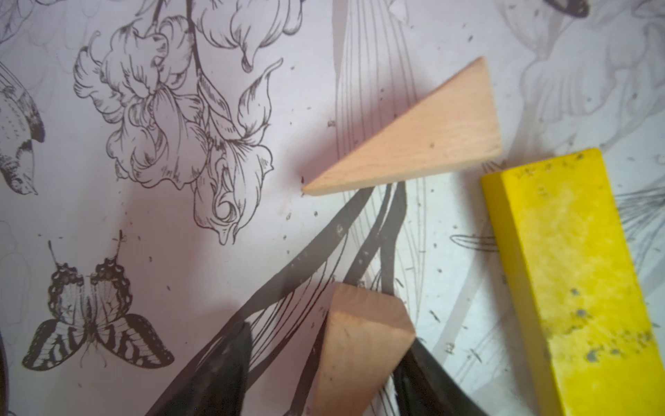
Aligning the TCP with the flat wedge at (424, 140) requires a shift to the right.
The fingertips will meet the yellow bar at (576, 288) after a gripper-frame move of 8.2 centimeters to the right, 3.2 centimeters up and 0.7 centimeters back.
Compared with the fingertips, the upright wooden wedge at (360, 343) sits off to the side by 1.2 centimeters to the right.
Ignoring sideways offset, the flat wedge at (424, 140) is ahead of the fingertips along the gripper's pointing direction by 0.7 centimeters.
